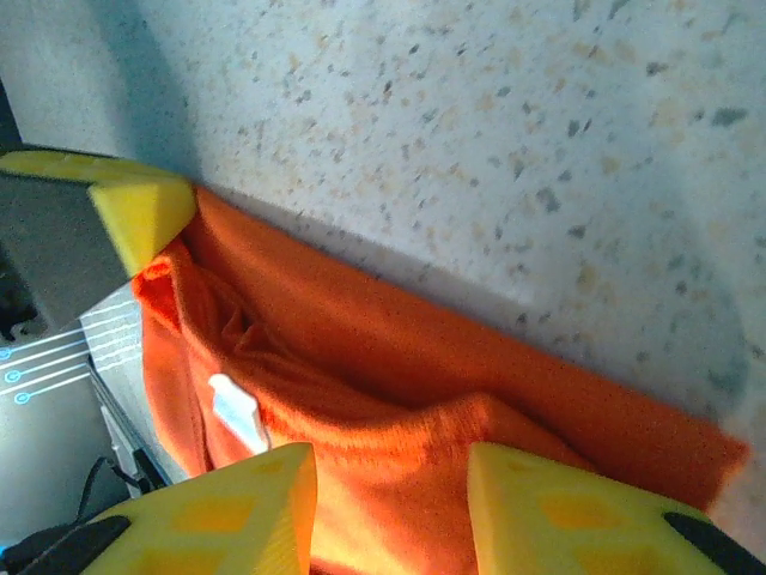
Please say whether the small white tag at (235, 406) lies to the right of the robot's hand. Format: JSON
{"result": false}
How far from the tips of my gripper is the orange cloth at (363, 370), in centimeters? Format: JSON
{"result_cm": 3.7}
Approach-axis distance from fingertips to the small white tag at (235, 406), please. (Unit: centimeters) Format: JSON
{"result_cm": 5.2}
